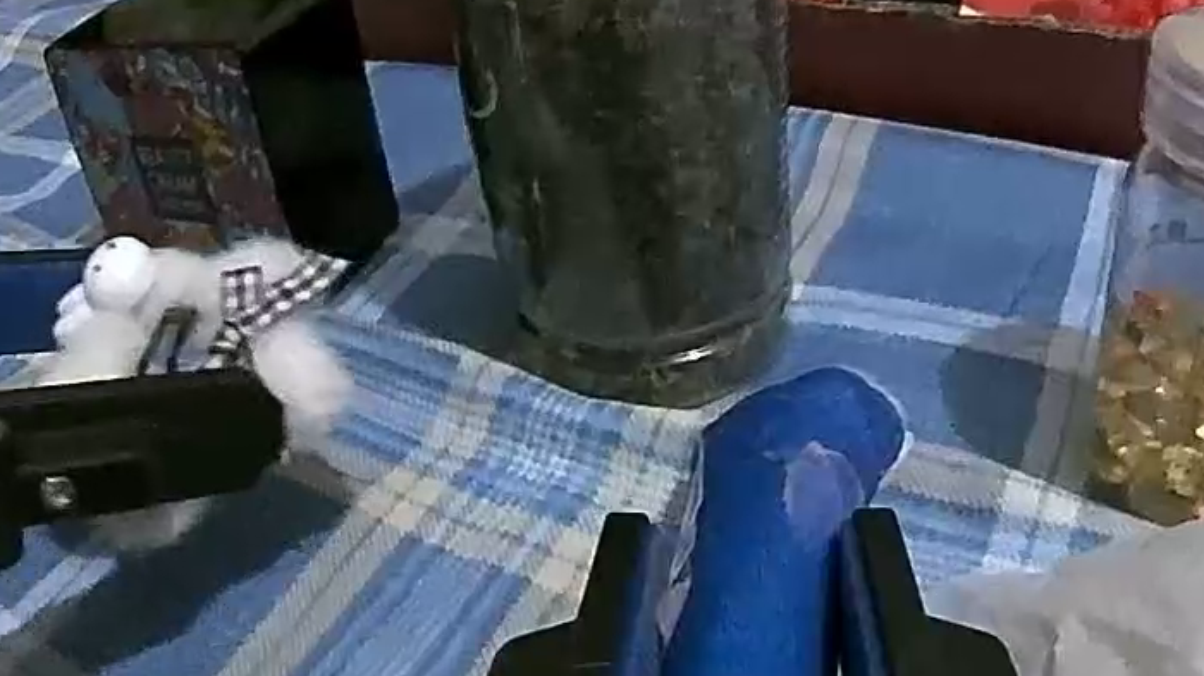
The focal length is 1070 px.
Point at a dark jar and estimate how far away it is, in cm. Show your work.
Pixel: (623, 90)
Endpoints: (459, 67), (787, 18)
Size in pixels = √((787 - 459)² + (67 - 18)²) = 332 px
True size ≈ 5.4 cm
Distance = focal length · true size / size in pixels = 1070 · 5.4 / 332 = 17.4 cm
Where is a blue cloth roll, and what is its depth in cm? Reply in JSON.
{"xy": [778, 554], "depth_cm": 11.1}
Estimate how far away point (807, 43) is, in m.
0.256
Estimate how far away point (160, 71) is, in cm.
19.8
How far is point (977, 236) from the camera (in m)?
0.235
